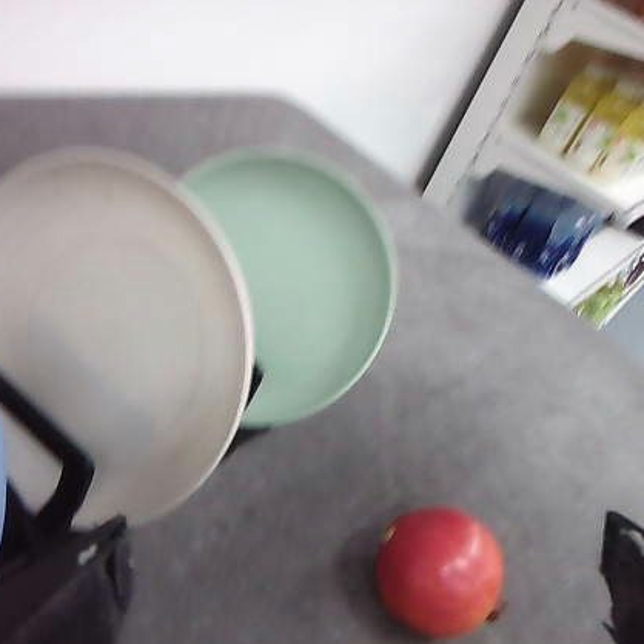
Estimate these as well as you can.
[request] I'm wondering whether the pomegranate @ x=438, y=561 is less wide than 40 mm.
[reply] no
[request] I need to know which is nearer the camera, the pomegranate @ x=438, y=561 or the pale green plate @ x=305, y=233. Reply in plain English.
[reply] Between the pomegranate @ x=438, y=561 and the pale green plate @ x=305, y=233, the one that comes first in depth is the pomegranate.
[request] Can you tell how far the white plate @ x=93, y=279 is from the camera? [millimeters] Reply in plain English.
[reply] The camera is separated from the white plate @ x=93, y=279 by 403 mm.
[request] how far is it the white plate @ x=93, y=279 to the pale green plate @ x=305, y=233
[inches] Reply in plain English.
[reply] The white plate @ x=93, y=279 and the pale green plate @ x=305, y=233 sit about 6.8 in from each other.
